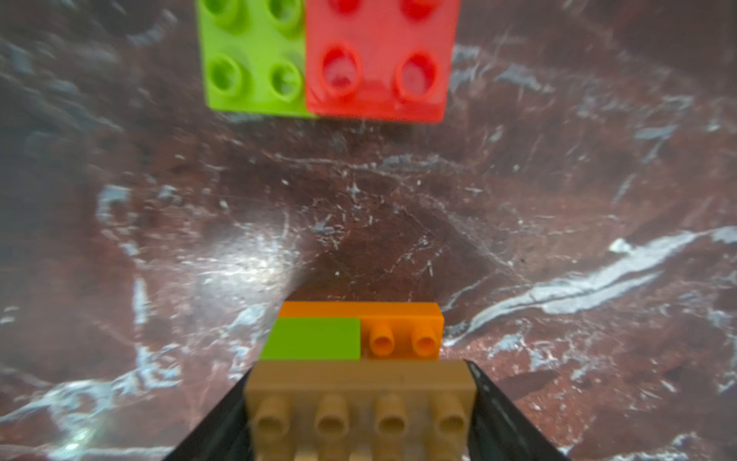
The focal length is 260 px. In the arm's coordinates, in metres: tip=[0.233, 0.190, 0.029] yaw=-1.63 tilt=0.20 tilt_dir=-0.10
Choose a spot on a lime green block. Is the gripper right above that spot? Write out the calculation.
Lime green block: pixel (303, 338)
Where the gripper would land: (364, 374)
Offset right in the picture ~ -0.021 m
Offset up in the picture ~ 0.016 m
Picture right, in the arm's axes = (cos(yaw), sin(yaw)) = (cos(-1.63), sin(-1.63)) = (-0.059, -0.998)
Picture up, in the arm's axes = (-sin(yaw), cos(yaw)) = (0.998, -0.059)
Move = offset right * picture right + offset up * picture up = -0.021 * (-0.059, -0.998) + 0.016 * (0.998, -0.059) = (0.017, 0.020) m
Goal = tip + move = (0.233, 0.190) + (0.017, 0.020) = (0.250, 0.210) m
Length of the move = sqrt(0.017**2 + 0.020**2) = 0.026 m
Lined up (within 0.02 m)? 0.026 >= 0.02, so no
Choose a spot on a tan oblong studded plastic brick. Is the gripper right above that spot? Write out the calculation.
Tan oblong studded plastic brick: pixel (413, 400)
Where the gripper would land: (364, 374)
Offset right in the picture ~ 0.012 m
Offset up in the picture ~ 0.014 m (as if seen from straight overhead; perspective puts the point's pixel below the landing spot)
Picture right, in the arm's axes = (cos(yaw), sin(yaw)) = (cos(-1.63), sin(-1.63)) = (-0.059, -0.998)
Picture up, in the arm's axes = (-sin(yaw), cos(yaw)) = (0.998, -0.059)
Move = offset right * picture right + offset up * picture up = 0.012 * (-0.059, -0.998) + 0.014 * (0.998, -0.059) = (0.013, -0.013) m
Goal = tip + move = (0.233, 0.190) + (0.013, -0.013) = (0.246, 0.177) m
Length of the move = sqrt(0.013**2 + (-0.013)**2) = 0.018 m
Lined up (within 0.02 m)? 0.018 < 0.02, so yes
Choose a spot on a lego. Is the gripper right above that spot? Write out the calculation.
Lego: pixel (380, 45)
Where the gripper would land: (364, 374)
Offset right in the picture ~ 0.002 m
Offset up in the picture ~ 0.094 m
Picture right, in the arm's axes = (cos(yaw), sin(yaw)) = (cos(-1.63), sin(-1.63)) = (-0.059, -0.998)
Picture up, in the arm's axes = (-sin(yaw), cos(yaw)) = (0.998, -0.059)
Move = offset right * picture right + offset up * picture up = 0.002 * (-0.059, -0.998) + 0.094 * (0.998, -0.059) = (0.094, -0.008) m
Goal = tip + move = (0.233, 0.190) + (0.094, -0.008) = (0.327, 0.182) m
Length of the move = sqrt(0.094**2 + (-0.008)**2) = 0.094 m
Lined up (within 0.02 m)? 0.094 >= 0.02, so no
